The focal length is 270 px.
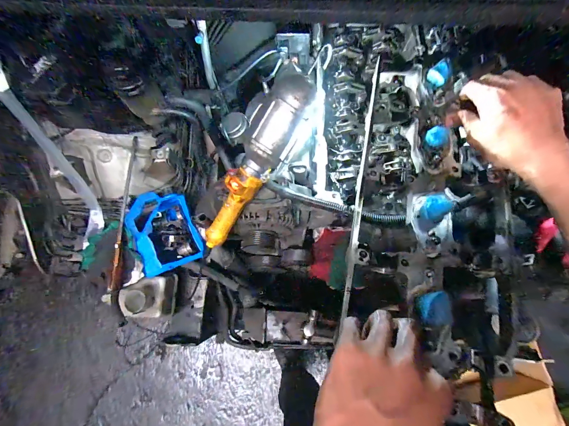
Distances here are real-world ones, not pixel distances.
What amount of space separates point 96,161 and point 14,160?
155 millimetres

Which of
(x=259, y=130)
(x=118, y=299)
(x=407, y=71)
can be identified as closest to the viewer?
(x=259, y=130)

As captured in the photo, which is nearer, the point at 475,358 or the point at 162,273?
the point at 475,358

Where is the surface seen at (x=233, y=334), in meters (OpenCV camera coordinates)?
(-0.170, 0.408, 0.894)

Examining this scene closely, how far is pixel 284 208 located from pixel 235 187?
8.6 centimetres

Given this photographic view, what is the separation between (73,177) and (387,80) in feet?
2.452

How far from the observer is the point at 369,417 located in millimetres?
174

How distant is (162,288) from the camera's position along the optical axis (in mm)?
698

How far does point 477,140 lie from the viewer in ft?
1.052

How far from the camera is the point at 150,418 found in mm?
1186

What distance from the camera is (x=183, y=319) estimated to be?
78.3 cm

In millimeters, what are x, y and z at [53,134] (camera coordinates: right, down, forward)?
(-558, -188, 643)

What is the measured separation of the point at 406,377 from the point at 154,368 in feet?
4.652

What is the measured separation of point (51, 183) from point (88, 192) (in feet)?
0.277

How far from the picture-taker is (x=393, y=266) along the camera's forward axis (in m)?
0.295

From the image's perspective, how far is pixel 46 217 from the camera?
665 millimetres

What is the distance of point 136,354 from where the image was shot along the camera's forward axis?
1.243m

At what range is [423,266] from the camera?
0.291 m

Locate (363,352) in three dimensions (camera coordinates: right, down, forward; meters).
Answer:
(0.058, 0.103, 0.197)

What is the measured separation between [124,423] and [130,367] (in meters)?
0.209

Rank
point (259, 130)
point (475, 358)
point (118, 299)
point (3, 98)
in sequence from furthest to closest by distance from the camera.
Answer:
1. point (118, 299)
2. point (3, 98)
3. point (259, 130)
4. point (475, 358)

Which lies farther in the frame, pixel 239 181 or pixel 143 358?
pixel 143 358

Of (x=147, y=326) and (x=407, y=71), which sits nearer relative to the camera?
(x=407, y=71)
